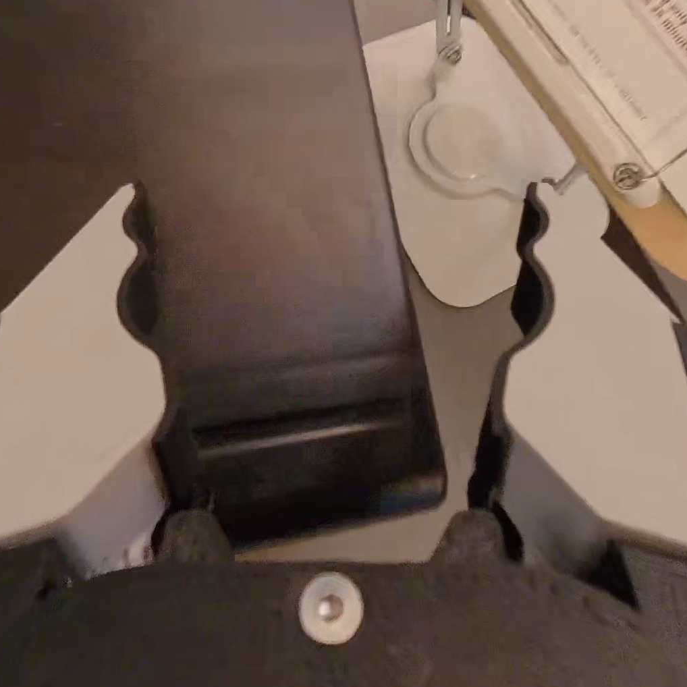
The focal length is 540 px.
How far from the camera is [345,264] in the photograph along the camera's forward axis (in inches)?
6.25

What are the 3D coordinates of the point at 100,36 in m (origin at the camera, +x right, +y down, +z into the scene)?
(-0.078, -0.098, 0.156)

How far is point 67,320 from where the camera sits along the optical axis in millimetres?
87

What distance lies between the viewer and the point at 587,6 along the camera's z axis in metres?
0.222

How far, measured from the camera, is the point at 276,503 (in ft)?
0.480

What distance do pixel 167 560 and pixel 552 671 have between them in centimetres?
3.8

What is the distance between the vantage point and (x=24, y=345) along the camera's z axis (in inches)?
3.26

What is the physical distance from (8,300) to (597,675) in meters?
0.145

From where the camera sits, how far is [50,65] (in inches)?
5.98

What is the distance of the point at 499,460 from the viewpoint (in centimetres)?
7.8

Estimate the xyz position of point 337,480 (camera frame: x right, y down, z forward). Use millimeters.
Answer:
(-2, 33, 150)

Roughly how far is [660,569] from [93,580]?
0.186 feet

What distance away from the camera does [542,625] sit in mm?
55

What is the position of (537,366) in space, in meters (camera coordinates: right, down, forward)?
(0.028, 0.002, 0.082)

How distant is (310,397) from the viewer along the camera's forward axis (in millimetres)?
151
